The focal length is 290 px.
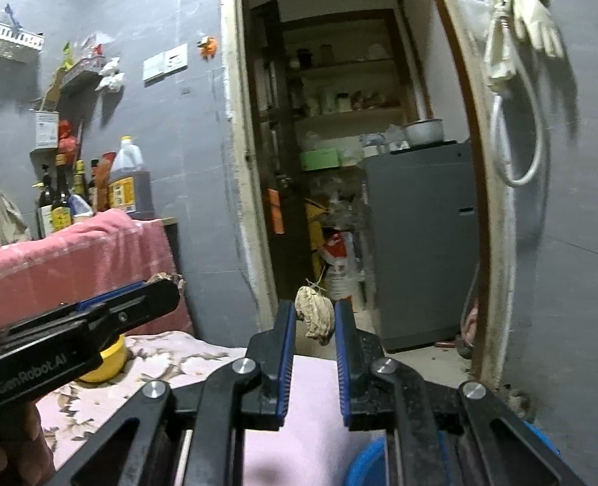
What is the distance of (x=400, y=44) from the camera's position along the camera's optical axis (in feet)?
5.386

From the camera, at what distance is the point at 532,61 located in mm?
466

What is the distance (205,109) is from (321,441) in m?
0.832

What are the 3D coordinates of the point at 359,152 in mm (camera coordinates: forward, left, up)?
(1984, -427, 642)

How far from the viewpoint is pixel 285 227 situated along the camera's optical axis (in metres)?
1.642

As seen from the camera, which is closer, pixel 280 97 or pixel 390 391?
pixel 390 391

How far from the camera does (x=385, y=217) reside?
108.1 cm

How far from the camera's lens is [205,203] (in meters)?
0.807

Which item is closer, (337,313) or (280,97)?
(337,313)

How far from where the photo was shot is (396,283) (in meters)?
1.127

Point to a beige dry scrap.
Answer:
(316, 314)

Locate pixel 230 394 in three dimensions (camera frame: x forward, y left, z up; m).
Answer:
(0.068, 0.018, -0.040)

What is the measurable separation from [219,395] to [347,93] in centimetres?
215.1

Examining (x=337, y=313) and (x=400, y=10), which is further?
(x=400, y=10)

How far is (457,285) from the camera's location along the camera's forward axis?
1.088 meters

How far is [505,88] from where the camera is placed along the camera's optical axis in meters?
0.503

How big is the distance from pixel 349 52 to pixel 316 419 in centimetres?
222.3

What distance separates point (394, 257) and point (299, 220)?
0.662 m
